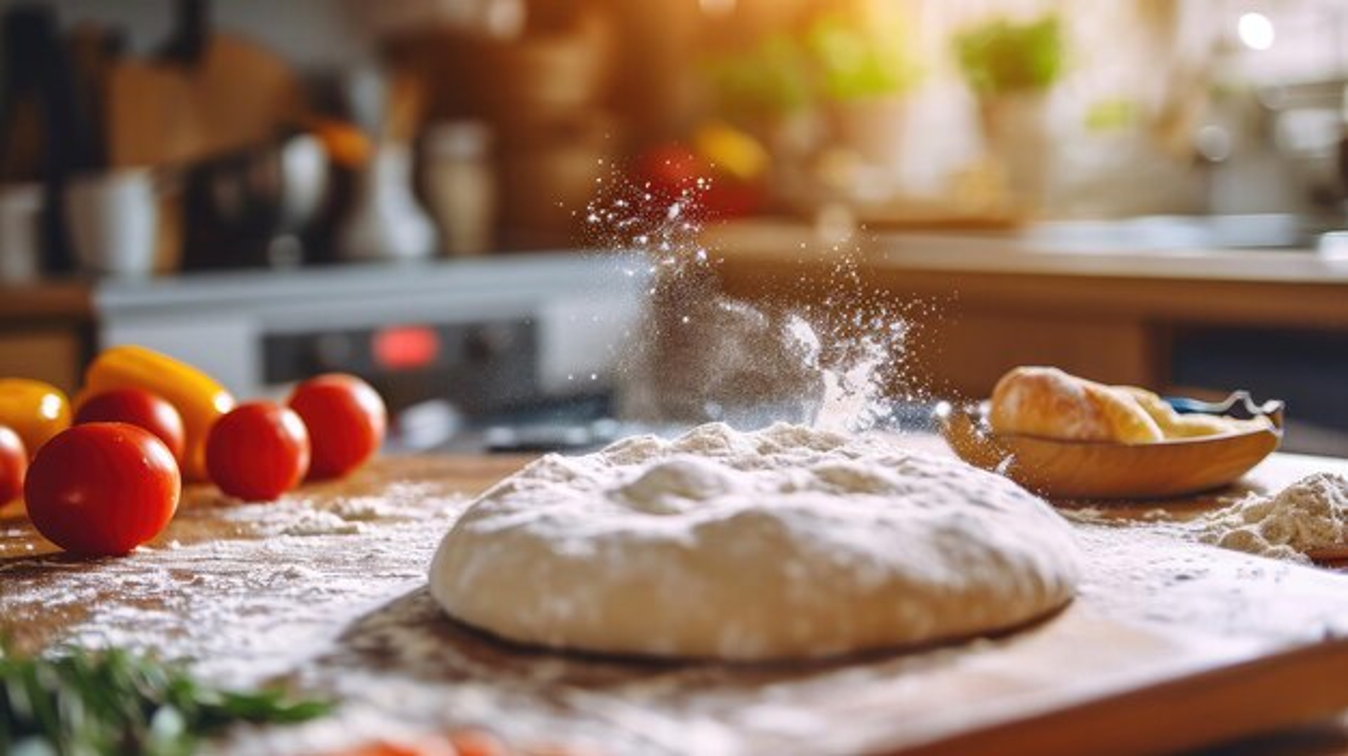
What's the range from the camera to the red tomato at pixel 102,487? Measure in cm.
99.9 cm

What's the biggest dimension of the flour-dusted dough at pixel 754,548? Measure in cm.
22.6 cm

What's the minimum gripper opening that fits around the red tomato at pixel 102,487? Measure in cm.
5.6 cm

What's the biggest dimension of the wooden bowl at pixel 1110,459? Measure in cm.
13.8 cm

